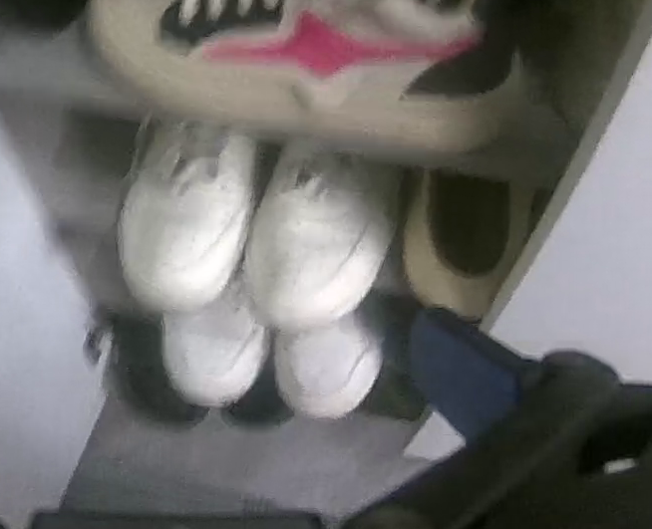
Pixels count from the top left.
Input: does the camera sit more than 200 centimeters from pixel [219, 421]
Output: no
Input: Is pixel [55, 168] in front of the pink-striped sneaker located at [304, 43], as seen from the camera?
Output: no
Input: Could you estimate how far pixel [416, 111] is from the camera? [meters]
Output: 0.378 meters
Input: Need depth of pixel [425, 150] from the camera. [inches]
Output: 15.8 inches
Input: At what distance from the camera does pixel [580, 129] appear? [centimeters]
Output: 41.3 centimeters
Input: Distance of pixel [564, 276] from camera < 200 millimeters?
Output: no
